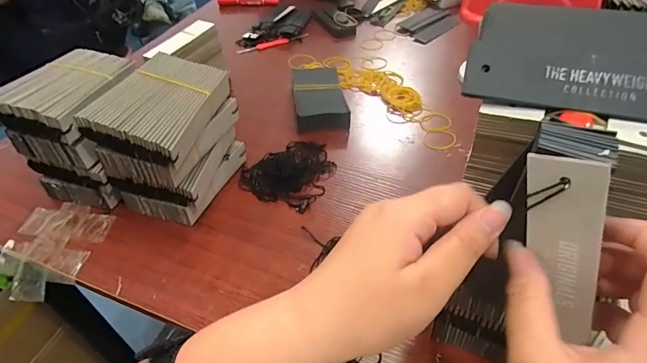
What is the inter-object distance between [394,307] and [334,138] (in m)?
0.427

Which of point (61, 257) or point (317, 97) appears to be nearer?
point (61, 257)

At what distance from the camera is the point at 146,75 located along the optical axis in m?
0.448

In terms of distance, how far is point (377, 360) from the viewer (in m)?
0.371

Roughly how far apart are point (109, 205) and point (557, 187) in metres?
0.488

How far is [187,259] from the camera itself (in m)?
0.461

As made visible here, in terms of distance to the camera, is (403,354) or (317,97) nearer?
(403,354)

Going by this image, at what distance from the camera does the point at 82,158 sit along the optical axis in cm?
45.0

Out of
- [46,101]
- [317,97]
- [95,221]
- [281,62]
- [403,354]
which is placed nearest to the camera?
[403,354]

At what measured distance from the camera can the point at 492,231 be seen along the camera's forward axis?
20.7 cm

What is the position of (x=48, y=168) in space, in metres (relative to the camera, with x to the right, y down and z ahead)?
(-0.326, -0.015, 0.484)

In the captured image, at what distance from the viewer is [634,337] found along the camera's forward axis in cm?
16.5

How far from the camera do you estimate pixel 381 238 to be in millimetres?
203

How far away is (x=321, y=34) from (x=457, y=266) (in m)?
0.721

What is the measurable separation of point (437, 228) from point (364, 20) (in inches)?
29.81

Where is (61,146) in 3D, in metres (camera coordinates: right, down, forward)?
(-0.281, -0.037, 0.440)

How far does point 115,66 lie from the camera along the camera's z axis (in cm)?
47.9

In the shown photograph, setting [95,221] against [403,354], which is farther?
[95,221]

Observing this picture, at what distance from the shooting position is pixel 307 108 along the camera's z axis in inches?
23.85

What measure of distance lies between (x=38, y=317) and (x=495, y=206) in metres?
0.882

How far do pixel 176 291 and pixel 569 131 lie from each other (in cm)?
39.1

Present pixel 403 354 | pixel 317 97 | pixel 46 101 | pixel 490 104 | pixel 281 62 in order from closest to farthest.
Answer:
pixel 490 104
pixel 403 354
pixel 46 101
pixel 317 97
pixel 281 62

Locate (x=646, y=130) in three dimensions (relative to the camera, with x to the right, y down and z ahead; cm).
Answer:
(15.7, -2.5, 19.9)
